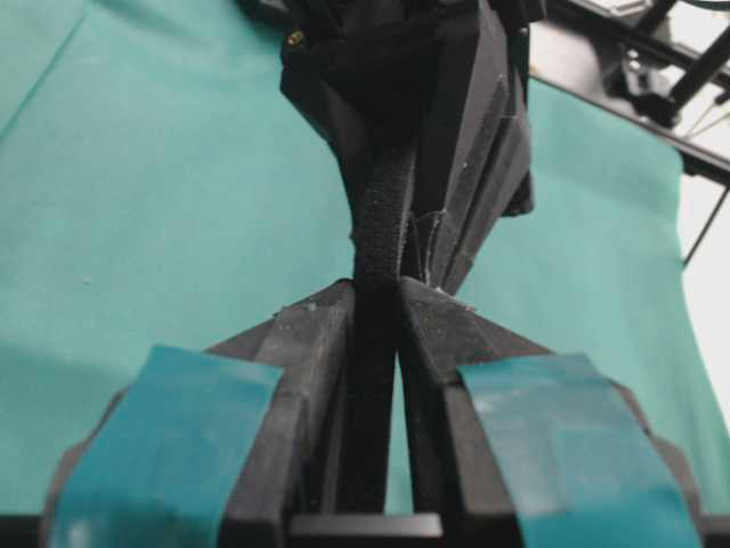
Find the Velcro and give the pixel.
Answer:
[383, 216]
